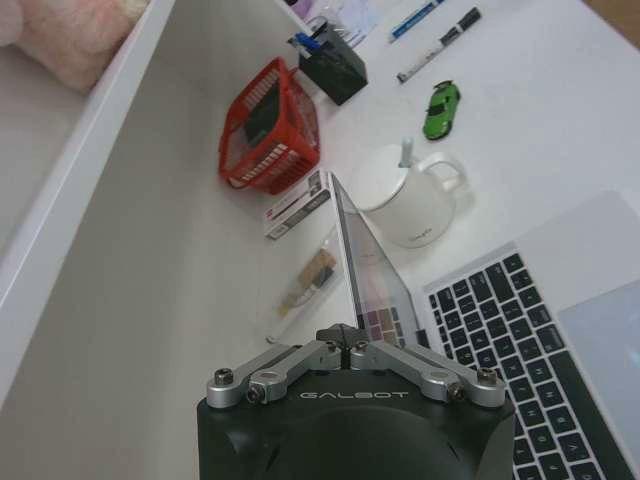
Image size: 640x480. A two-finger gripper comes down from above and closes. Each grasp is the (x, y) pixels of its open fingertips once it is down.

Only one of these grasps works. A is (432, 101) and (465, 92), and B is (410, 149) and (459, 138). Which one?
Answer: A

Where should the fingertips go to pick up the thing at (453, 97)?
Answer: [[423, 118], [462, 107]]

